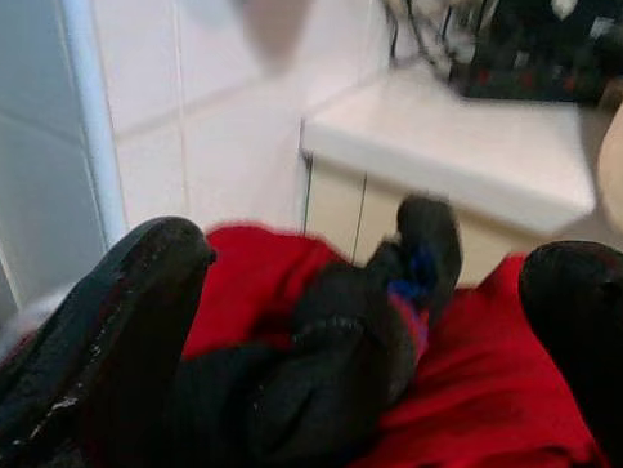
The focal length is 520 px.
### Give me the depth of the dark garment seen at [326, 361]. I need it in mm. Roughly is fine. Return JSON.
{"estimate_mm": 135}

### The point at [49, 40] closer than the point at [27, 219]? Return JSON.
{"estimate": true}

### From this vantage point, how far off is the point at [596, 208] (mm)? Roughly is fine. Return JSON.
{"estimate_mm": 393}

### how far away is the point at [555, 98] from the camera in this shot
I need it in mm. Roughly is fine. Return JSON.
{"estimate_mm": 565}

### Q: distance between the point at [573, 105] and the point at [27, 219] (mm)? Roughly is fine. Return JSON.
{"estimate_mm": 545}

